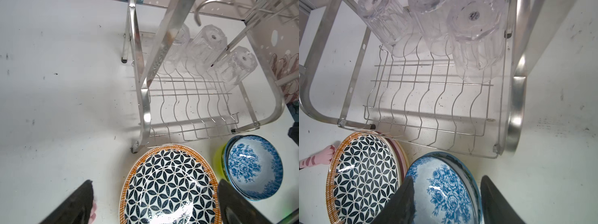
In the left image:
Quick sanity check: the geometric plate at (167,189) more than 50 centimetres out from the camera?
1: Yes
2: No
2
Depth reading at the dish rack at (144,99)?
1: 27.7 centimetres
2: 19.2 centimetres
2
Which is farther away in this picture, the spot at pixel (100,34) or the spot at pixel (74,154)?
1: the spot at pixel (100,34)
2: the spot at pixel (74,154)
1
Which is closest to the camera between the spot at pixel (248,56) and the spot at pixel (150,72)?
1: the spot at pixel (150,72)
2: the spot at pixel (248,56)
1
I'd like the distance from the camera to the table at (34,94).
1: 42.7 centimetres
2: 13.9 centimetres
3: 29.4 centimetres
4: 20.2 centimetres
3
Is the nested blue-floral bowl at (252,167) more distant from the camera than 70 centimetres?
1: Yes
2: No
2
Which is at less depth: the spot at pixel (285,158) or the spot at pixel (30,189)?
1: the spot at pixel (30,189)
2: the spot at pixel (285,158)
1
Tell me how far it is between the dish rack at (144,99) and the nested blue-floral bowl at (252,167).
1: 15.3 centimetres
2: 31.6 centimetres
2
